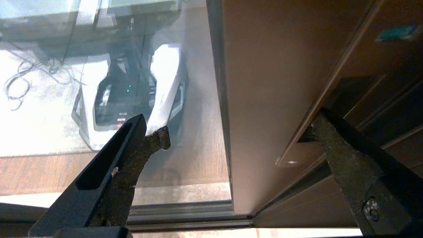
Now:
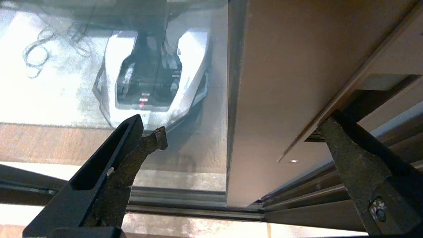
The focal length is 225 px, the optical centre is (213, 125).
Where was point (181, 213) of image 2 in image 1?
[170, 228]
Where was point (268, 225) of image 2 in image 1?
[257, 230]
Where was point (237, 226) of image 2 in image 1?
[227, 235]
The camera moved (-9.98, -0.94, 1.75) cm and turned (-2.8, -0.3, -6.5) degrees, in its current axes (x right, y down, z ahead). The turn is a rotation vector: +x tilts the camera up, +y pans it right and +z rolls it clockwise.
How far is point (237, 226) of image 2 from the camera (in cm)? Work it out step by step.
Match in image 1: (227, 235)
Lens distortion: small
Corrected for the turn = (227, 235) rotated by (2.8, 0.3, 6.5) degrees = (216, 223)
Parallax in x = 216 - 237 = -21 px
Pixels from centre = 216 - 213 = 3 px
Depth = (focal length · move right - pixels from centre · move ahead) / parallax = (225 · (-9.98) - 3 · 1.75) / (-21) = (-2245.5 - 5.25) / (-21) = -2250.75 / (-21) = 107.2 cm
